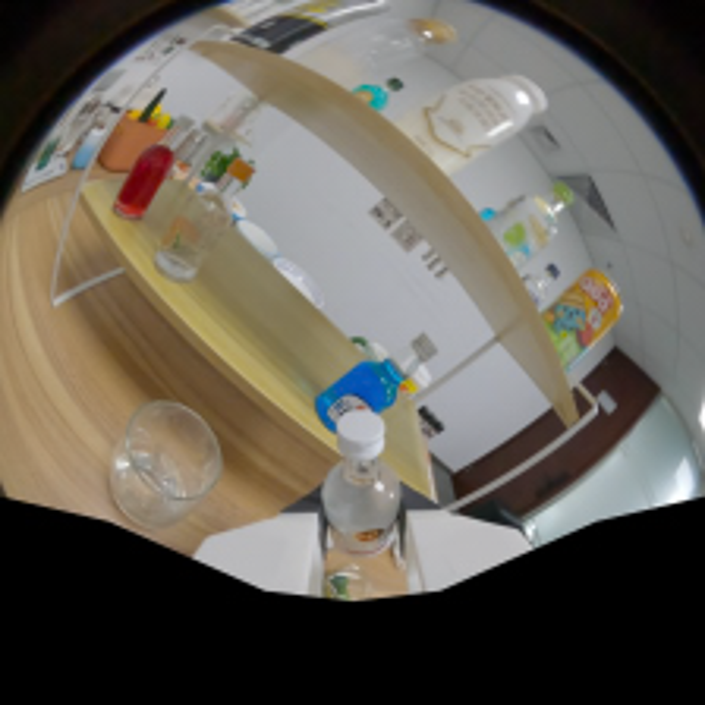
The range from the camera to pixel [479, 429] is 254.6 cm.
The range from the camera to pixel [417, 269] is 189.0 cm.
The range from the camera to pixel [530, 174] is 143.8 cm.
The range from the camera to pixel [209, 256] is 22.4 cm.
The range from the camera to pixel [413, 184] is 13.6 cm.
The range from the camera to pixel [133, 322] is 27.5 cm.
